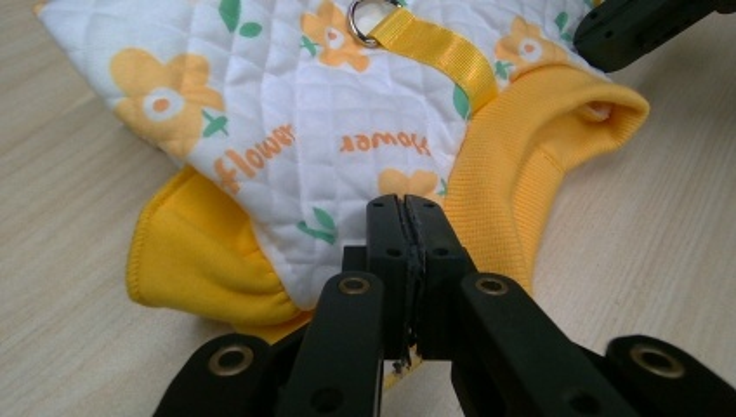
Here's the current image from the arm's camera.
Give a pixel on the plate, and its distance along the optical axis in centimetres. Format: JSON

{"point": null, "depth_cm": null}

Please verify whether the lens is less than 4 centimeters from the spot at (492,219). Format: JSON

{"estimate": false}

Find the distance between the yellow strap and the camera. Report lengths in centimetres. No need to be exact. Format: JSON

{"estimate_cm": 13}

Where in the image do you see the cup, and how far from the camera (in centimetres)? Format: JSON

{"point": null, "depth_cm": null}

